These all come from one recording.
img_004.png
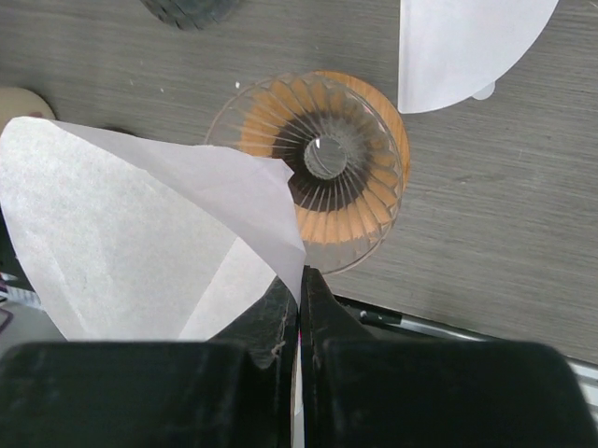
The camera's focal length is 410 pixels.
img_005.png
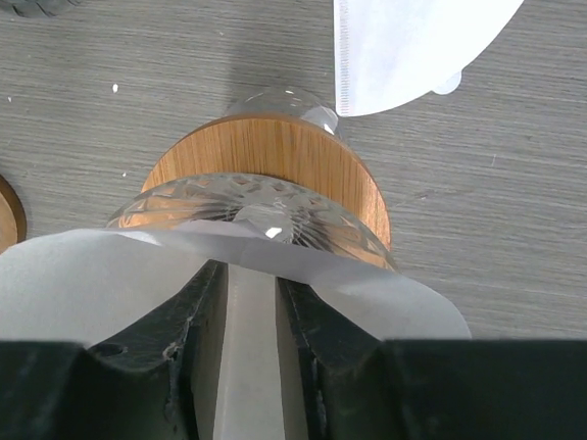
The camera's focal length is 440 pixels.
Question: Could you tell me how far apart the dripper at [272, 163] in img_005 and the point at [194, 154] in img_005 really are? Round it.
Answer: Roughly 3 cm in a straight line.

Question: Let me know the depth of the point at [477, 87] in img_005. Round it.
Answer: That's 28 cm.

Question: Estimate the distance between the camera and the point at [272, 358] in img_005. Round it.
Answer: I'd say 15 cm.

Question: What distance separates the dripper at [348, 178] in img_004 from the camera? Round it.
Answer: Approximately 24 cm.

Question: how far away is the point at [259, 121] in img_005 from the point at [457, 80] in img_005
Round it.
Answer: 18 cm or so.

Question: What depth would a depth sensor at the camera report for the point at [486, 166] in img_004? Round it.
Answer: 35 cm from the camera.

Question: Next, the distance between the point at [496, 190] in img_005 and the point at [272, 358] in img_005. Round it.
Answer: Somewhere around 23 cm.

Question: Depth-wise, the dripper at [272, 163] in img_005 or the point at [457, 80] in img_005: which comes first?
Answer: That's the dripper at [272, 163] in img_005.

